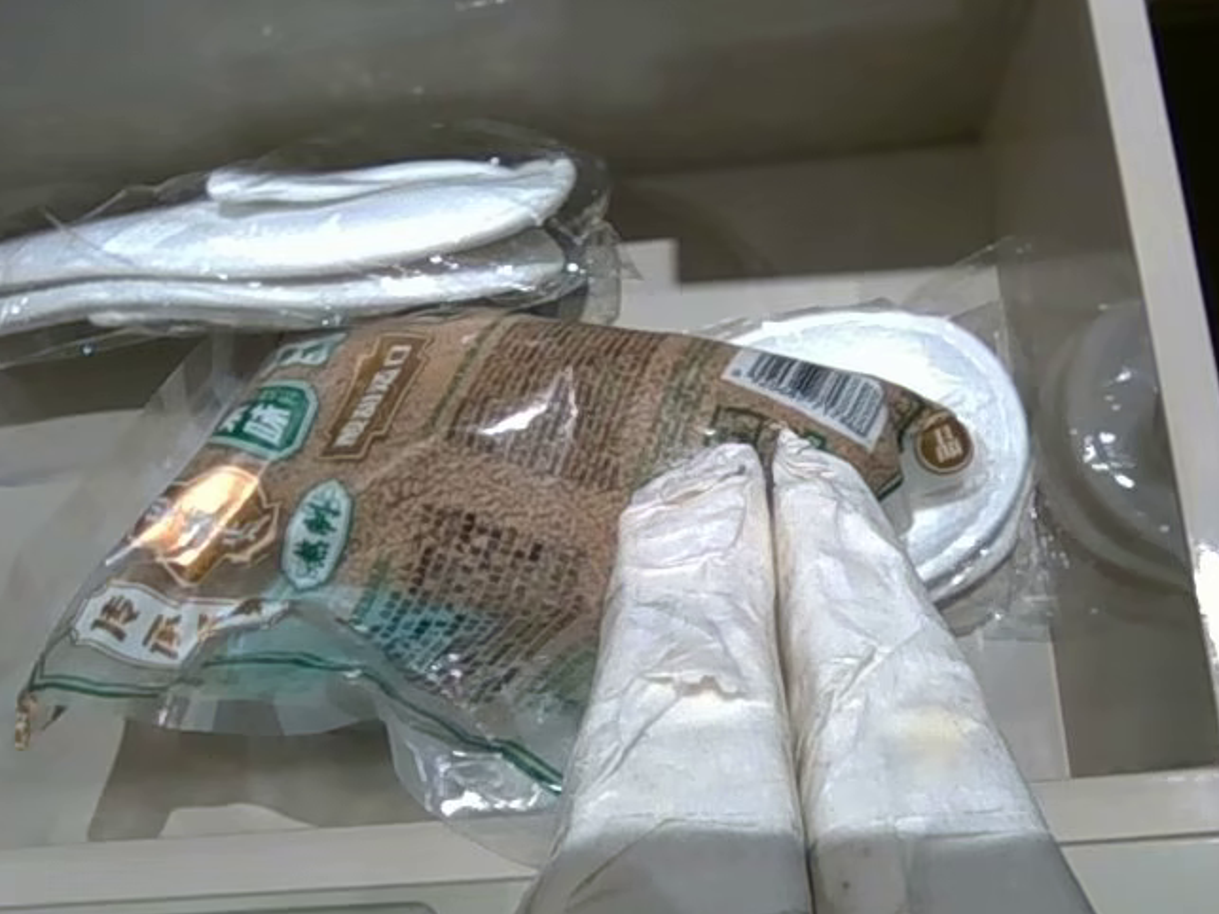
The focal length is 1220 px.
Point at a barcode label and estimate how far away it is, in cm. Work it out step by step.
Pixel: (833, 395)
Endpoints: (739, 350), (883, 420)
Size in pixels = √((883 − 739)² + (420 − 350)²) = 160 px
Real size ≈ 4.9 cm
Depth = focal length × real size / size in pixels = 1220 × 4.9 / 160 = 37.4 cm
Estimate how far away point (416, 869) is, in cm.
27.9
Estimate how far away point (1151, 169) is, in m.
0.316
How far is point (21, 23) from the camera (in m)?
0.384
